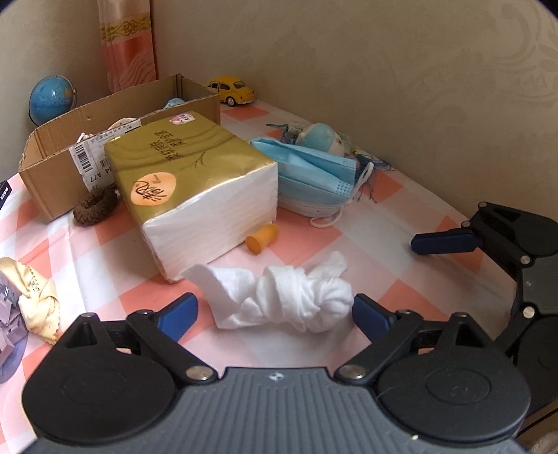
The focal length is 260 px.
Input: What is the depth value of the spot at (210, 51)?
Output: Roughly 43.8 centimetres from the viewpoint.
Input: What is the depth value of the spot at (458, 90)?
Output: Roughly 18.3 centimetres from the viewpoint.
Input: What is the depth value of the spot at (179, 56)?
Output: Roughly 53.7 centimetres from the viewpoint.
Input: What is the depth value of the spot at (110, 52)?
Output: Roughly 52.7 centimetres from the viewpoint.
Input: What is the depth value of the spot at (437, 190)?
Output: Roughly 25.8 centimetres from the viewpoint.
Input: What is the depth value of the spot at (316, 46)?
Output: Roughly 27.8 centimetres from the viewpoint.
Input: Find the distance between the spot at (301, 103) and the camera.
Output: It's 35.1 centimetres away.
